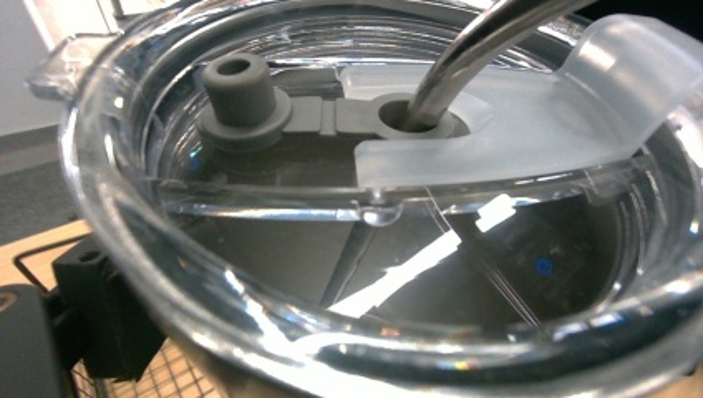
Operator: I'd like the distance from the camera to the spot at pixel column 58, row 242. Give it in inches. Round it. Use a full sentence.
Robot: The spot at pixel column 58, row 242 is at a depth of 14 in.
